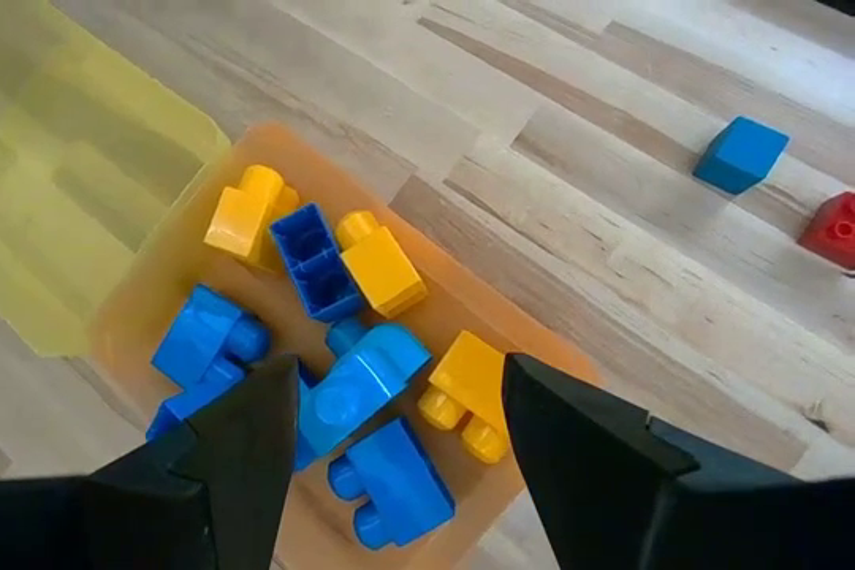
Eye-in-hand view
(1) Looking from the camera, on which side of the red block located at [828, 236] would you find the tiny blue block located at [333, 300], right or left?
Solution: left
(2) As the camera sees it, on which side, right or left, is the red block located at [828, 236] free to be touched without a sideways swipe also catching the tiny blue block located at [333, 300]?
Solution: right
